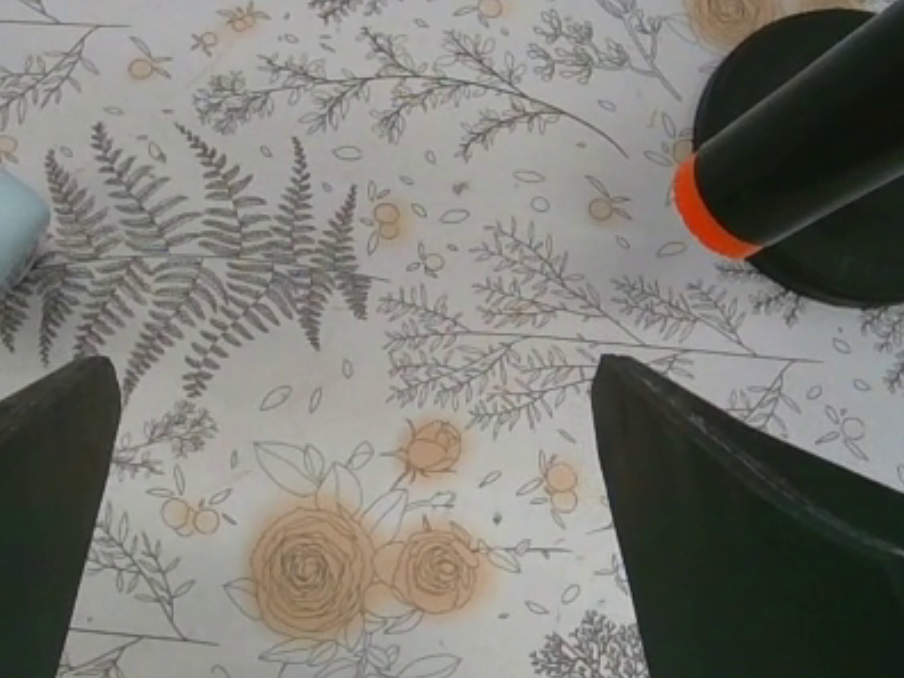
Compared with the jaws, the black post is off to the right.
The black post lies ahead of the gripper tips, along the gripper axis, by 71 millimetres.
